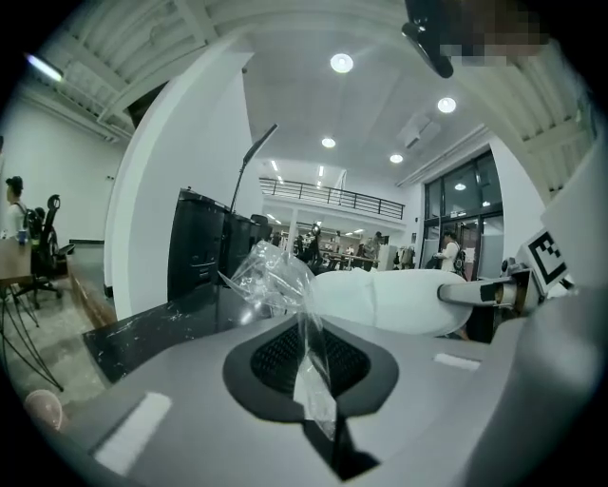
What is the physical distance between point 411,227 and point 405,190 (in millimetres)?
2188

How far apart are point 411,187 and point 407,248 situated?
3081mm

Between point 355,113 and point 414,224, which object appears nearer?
point 355,113

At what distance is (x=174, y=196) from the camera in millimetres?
567

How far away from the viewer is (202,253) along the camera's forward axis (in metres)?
1.022

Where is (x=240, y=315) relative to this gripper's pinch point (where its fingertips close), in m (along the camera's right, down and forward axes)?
(-0.193, 0.159, 0.268)

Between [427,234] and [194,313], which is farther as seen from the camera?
[427,234]

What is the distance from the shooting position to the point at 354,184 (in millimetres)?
6481

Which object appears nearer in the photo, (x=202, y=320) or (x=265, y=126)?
(x=202, y=320)

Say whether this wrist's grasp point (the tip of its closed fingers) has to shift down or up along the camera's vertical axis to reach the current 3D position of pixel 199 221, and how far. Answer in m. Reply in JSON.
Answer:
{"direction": "up", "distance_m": 0.221}

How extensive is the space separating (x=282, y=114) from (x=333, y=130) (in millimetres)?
2032

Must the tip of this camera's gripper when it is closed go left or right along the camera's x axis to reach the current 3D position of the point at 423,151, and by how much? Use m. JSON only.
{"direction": "right", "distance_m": 4.614}

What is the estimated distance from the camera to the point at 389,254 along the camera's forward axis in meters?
6.283

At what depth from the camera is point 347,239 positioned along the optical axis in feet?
22.599

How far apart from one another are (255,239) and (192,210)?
4.734 ft

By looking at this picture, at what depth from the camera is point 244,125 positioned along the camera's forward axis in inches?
86.86

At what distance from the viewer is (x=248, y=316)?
0.383 meters

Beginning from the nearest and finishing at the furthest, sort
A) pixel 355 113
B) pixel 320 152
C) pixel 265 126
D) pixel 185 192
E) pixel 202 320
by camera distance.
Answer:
pixel 202 320, pixel 185 192, pixel 355 113, pixel 265 126, pixel 320 152

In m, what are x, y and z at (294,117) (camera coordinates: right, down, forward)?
(-0.322, -4.671, 4.333)

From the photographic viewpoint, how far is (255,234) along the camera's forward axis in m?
2.291

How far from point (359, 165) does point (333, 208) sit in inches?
100.47

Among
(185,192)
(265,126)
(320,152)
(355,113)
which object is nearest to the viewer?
(185,192)

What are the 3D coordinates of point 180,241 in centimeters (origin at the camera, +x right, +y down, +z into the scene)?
(-86.1, -1.4, 82.2)

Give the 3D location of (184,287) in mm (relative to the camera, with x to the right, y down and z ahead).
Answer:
(-903, 339, 884)

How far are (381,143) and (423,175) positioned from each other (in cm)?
234.1

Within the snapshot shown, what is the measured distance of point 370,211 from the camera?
6.198m

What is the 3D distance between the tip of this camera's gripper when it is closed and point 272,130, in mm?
1377
